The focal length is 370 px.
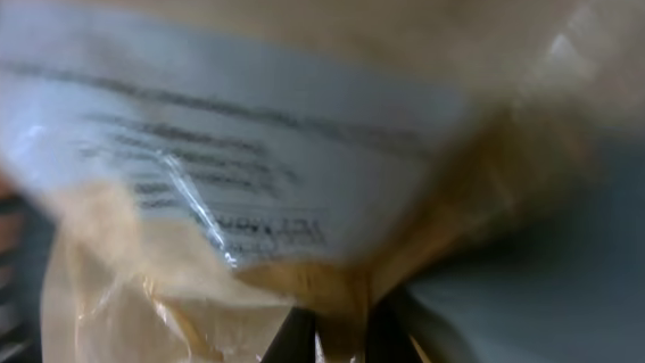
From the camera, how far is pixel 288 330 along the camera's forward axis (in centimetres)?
7.3

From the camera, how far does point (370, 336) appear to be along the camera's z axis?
0.07m

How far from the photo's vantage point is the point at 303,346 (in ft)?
0.22

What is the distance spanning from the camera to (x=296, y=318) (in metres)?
0.08
